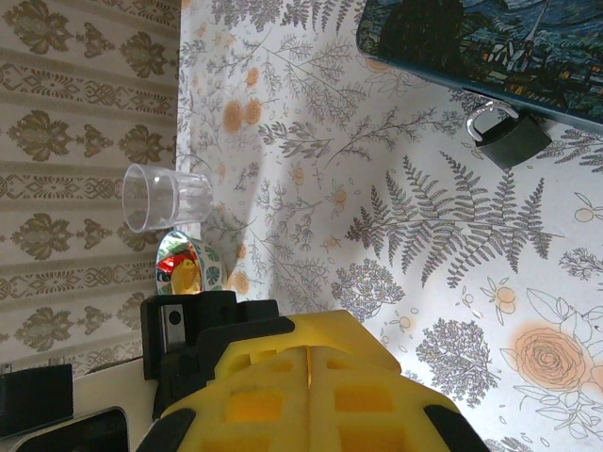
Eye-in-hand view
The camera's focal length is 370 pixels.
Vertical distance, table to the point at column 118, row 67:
2.2 in
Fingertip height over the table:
7.8 in
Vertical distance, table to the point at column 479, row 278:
0.0 in
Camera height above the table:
10.3 in
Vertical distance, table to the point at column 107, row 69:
2.8 in
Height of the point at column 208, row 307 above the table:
6.8 in
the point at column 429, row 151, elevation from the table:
0.0 in
